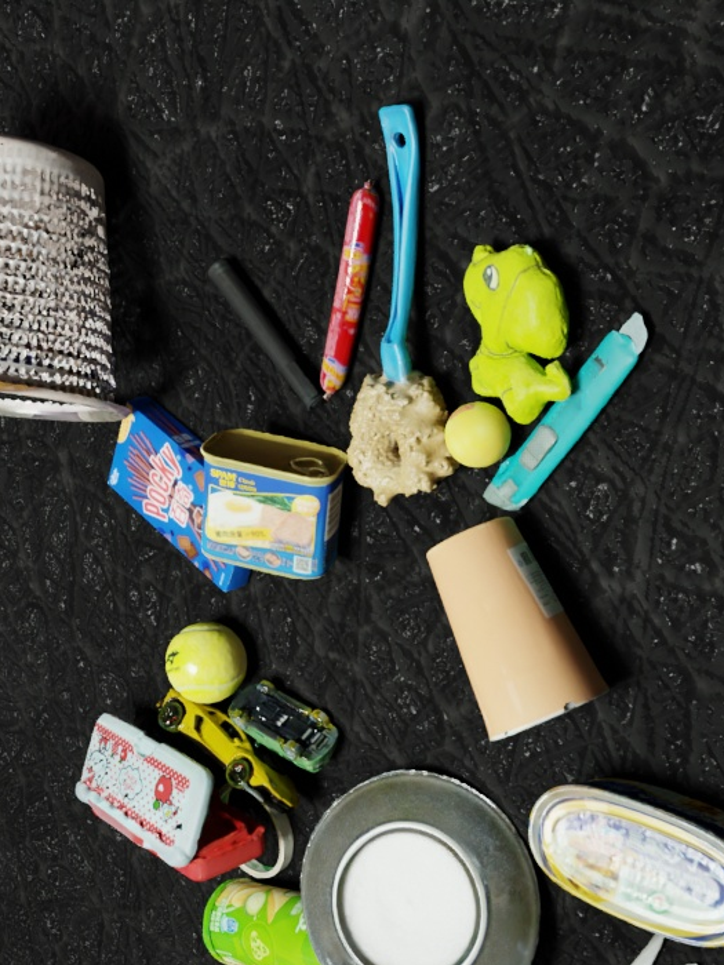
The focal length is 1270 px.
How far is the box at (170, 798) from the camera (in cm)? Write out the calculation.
Opposite edges: (88, 743), (262, 854)
True size ~ 17.2 cm
Size in pixels = sqrt((262 - 88)**2 + (854 - 743)**2) = 206 px
Distance from the camera = focal length * true size / size in pixels = 1270 * 17.2 / 206 = 106.0 cm
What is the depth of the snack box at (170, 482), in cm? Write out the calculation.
Opposite edges: (114, 446), (250, 573)
True size ~ 14.8 cm
Size in pixels = sqrt((250 - 114)**2 + (573 - 446)**2) = 186 px
Distance from the camera = focal length * true size / size in pixels = 1270 * 14.8 / 186 = 101.1 cm
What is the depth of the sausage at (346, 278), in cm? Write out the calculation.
Opposite edges: (369, 183), (331, 395)
True size ~ 14.3 cm
Size in pixels = sqrt((369 - 331)**2 + (395 - 183)**2) = 215 px
Distance from the camera = focal length * true size / size in pixels = 1270 * 14.3 / 215 = 84.5 cm
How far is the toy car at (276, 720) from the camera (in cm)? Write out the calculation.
Opposite edges: (235, 694), (334, 751)
True size ~ 8.8 cm
Size in pixels = sqrt((334 - 235)**2 + (751 - 694)**2) = 114 px
Distance from the camera = focal length * true size / size in pixels = 1270 * 8.8 / 114 = 98.0 cm
